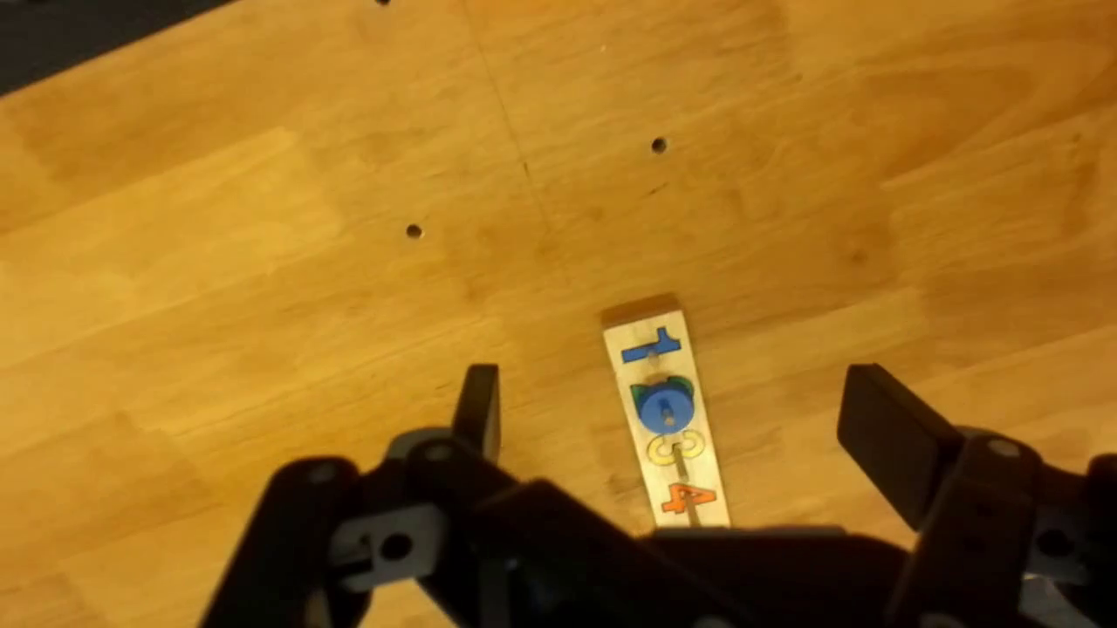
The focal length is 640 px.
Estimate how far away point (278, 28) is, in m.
0.354
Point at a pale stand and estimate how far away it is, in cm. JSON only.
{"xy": [634, 373], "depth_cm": 43.3}
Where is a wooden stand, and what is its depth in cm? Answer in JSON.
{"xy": [660, 475], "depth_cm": 46.7}
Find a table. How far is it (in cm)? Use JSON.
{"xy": [262, 350], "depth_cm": 43.1}
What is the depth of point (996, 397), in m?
0.453
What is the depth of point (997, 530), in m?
0.088
